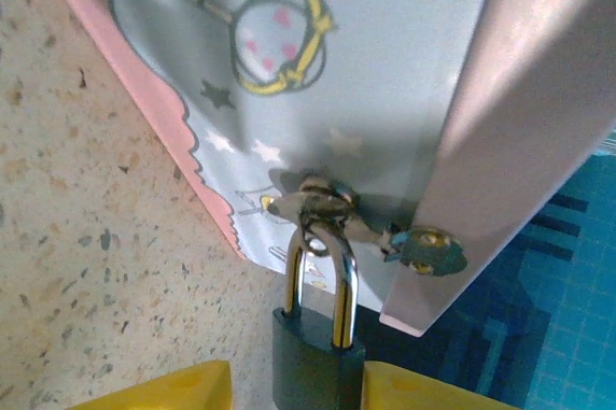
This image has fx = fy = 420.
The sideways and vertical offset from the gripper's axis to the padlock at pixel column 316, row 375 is 0.4 cm right and 0.8 cm up.
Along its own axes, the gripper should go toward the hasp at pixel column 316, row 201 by 0.4 cm right and 4.2 cm up.
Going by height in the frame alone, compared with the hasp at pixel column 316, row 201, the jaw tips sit lower.
